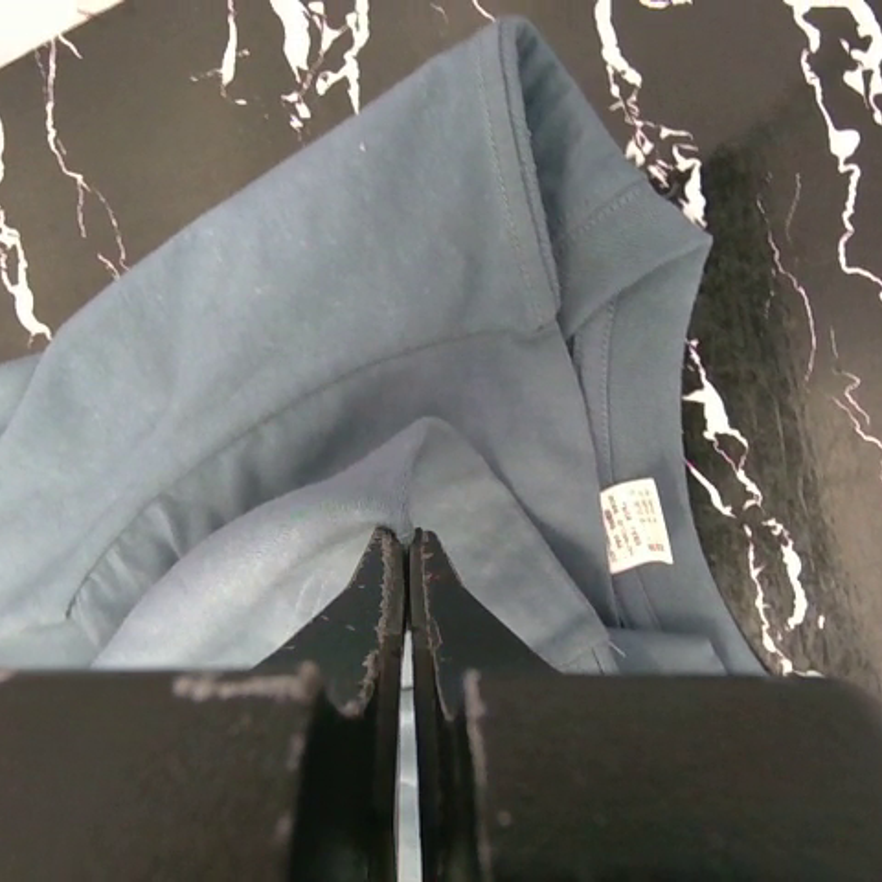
The longest side of the small white label at pixel (631,506) is approximately 3 centimetres.
In reality, the small white label at pixel (631,506) is 2 centimetres wide.
Taking depth into account, the grey-blue cloth at pixel (421,329) and the small white label at pixel (631,506) are 8 centimetres apart.
As far as I can tell, the small white label at pixel (631,506) is 22 centimetres from the camera.
